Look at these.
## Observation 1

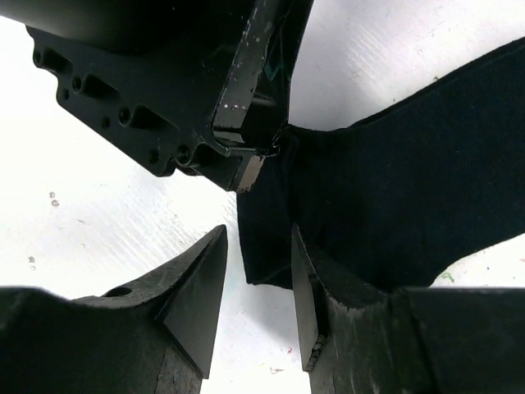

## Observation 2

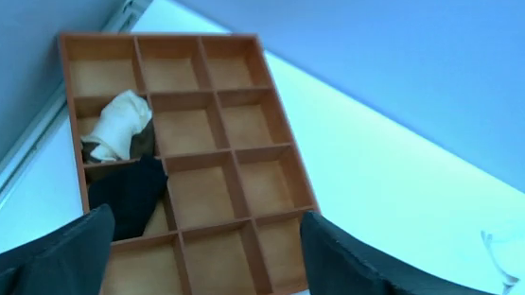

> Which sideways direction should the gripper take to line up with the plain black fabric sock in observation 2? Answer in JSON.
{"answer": "left"}
